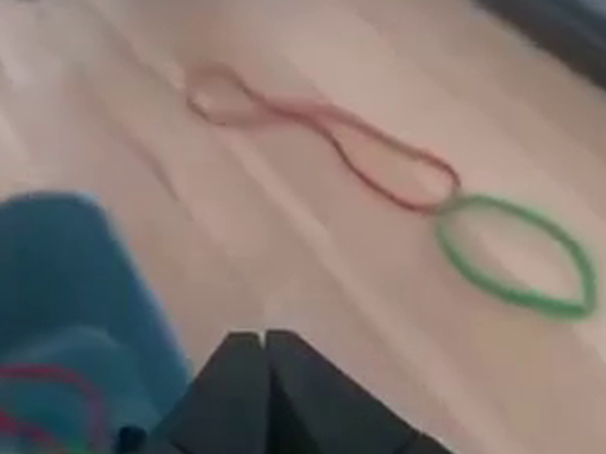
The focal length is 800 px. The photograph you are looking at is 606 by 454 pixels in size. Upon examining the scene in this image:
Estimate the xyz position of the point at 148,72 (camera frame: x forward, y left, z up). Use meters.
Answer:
(0.431, 0.086, 0.085)

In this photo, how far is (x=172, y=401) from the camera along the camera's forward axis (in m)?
0.305

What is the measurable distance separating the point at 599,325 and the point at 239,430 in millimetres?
277

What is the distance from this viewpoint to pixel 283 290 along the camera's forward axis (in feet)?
1.124

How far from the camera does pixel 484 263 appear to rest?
344mm

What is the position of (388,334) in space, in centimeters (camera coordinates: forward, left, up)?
(32.7, -3.3, -4.4)

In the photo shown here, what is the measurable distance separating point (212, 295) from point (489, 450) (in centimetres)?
12.6

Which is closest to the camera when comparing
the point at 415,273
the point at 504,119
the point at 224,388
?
the point at 224,388

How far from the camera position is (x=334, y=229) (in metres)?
0.360

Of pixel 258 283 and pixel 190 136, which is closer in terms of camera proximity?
pixel 258 283

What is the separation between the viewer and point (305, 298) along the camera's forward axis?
1.114ft

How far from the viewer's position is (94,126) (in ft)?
1.346

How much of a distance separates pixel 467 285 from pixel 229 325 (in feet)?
0.325

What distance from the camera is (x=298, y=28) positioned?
0.443 m

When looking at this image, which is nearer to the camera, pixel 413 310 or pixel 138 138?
pixel 413 310

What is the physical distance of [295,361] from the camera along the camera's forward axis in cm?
9.4

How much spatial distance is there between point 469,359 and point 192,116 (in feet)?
0.608

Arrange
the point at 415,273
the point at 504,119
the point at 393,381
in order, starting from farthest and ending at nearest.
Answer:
the point at 504,119 > the point at 415,273 > the point at 393,381

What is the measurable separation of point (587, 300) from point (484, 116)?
0.106 meters

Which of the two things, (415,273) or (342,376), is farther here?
(415,273)

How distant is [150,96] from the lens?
0.420m

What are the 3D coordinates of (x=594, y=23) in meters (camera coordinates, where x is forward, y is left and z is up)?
(0.400, -0.135, 0.095)

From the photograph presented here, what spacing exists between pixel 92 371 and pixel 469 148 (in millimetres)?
199
